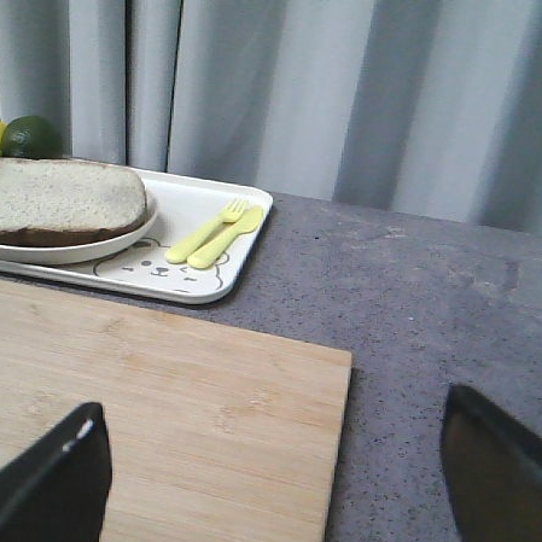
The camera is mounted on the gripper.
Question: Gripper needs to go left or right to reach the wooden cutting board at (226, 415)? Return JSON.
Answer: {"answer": "left"}

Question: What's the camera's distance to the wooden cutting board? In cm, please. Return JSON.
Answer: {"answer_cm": 35.8}

